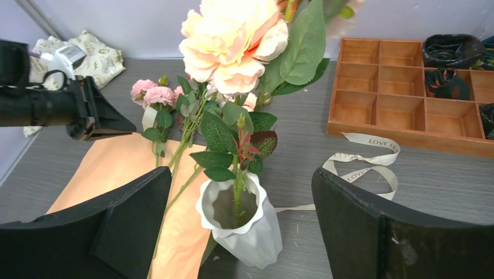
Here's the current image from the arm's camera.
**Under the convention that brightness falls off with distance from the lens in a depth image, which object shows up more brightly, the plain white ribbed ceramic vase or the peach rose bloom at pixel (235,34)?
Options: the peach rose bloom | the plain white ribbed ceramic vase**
the peach rose bloom

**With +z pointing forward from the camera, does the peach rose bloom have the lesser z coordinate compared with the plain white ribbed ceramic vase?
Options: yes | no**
yes

